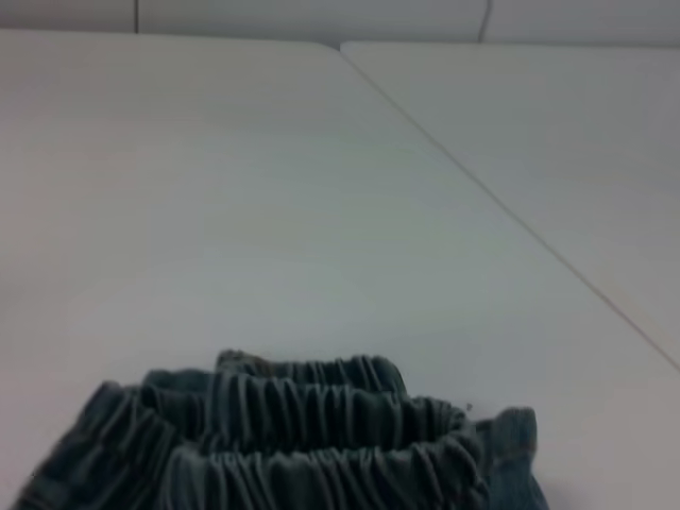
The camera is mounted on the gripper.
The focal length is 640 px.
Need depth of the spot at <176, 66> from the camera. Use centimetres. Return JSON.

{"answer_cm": 55.4}

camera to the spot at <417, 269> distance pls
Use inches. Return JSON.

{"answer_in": 15.2}

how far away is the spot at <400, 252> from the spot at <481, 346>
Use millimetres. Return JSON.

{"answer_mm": 84}

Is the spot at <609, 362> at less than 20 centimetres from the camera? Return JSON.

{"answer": false}

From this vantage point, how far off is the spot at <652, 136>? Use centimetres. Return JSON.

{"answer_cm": 63.9}

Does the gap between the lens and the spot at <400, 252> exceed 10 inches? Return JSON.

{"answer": true}

